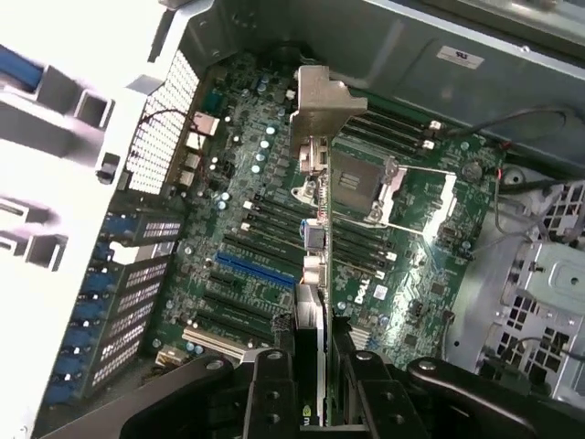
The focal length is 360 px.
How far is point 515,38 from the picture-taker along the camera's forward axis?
217mm

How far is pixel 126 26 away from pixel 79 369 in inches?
13.54

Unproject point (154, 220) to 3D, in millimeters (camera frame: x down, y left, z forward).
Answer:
(-2, 108, 283)

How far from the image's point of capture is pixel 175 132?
31.4 cm

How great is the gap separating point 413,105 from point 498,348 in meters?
0.262

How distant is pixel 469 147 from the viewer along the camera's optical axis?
0.362m

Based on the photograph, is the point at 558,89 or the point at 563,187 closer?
the point at 558,89

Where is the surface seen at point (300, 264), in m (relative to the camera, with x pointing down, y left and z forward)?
(0.041, -0.009, 0.359)

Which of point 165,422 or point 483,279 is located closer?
point 165,422

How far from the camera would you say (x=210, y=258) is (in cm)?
36.3

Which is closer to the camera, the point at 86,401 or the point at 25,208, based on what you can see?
the point at 86,401

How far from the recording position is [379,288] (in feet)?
1.182

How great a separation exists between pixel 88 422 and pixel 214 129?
0.954 feet

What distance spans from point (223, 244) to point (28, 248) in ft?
0.611

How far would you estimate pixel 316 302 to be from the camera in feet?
0.479

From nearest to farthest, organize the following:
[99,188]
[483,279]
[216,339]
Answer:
[99,188] → [216,339] → [483,279]

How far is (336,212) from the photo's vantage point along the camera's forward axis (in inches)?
14.24

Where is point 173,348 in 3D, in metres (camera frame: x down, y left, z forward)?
(0.124, 0.117, 0.354)

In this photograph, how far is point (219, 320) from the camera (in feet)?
1.182

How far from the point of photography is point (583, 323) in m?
0.287

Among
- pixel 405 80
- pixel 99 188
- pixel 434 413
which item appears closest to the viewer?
pixel 434 413

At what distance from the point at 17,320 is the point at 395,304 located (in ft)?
1.299

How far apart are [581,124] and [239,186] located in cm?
29.3
